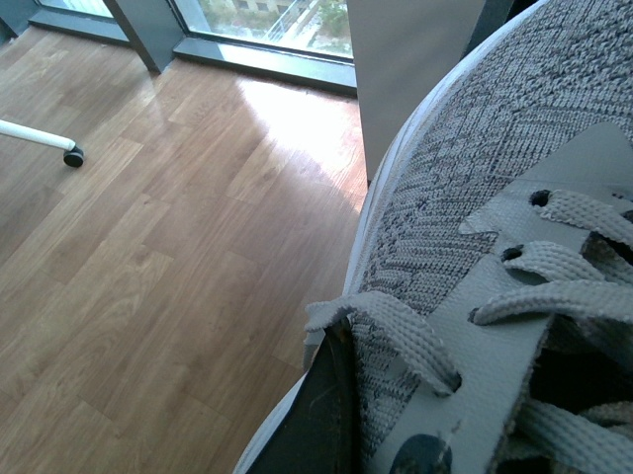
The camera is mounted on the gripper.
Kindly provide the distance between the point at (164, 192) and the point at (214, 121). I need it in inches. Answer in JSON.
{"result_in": 10.0}
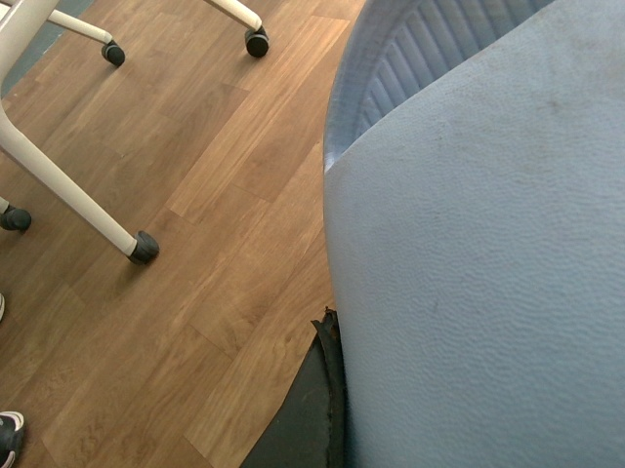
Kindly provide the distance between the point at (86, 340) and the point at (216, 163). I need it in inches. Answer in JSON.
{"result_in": 16.4}
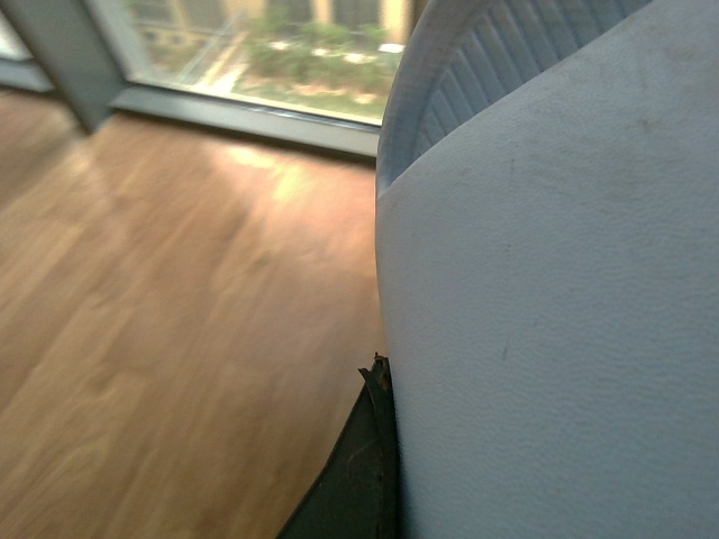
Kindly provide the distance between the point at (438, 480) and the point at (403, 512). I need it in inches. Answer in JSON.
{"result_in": 0.4}
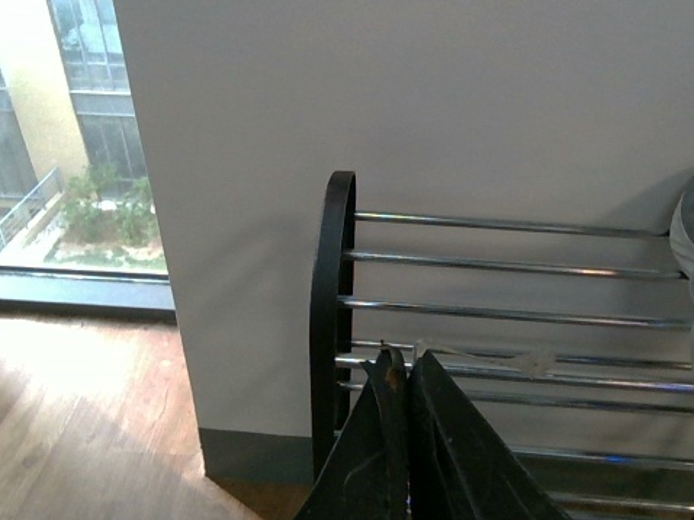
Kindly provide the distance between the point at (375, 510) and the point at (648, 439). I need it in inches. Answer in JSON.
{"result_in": 28.8}
